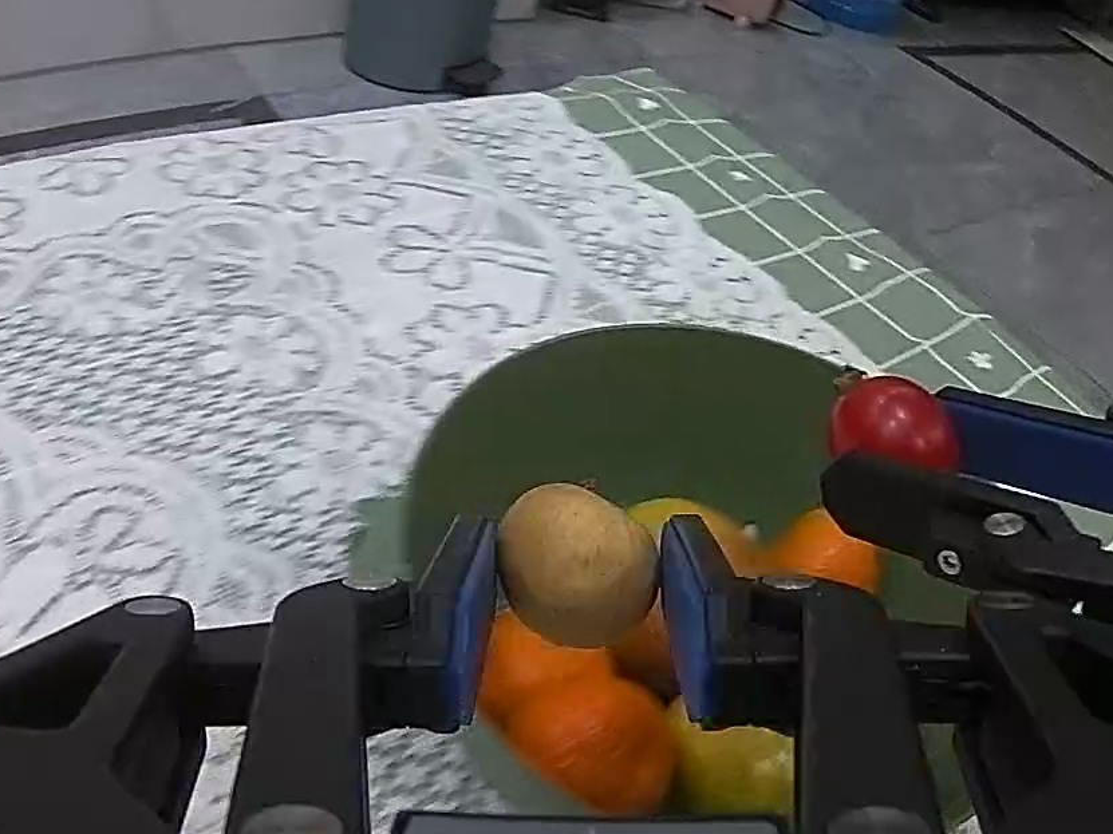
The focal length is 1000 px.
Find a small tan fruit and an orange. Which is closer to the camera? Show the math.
Small tan fruit: pixel (580, 566), depth ≈ 14.1 cm
Orange: pixel (595, 735), depth ≈ 22.8 cm
Compare the depths: 14.1 < 22.8
Answer: small tan fruit
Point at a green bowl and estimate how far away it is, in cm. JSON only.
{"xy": [706, 415], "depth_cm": 35.3}
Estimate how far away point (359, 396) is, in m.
0.398
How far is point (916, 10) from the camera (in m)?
2.572
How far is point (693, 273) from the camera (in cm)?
52.7
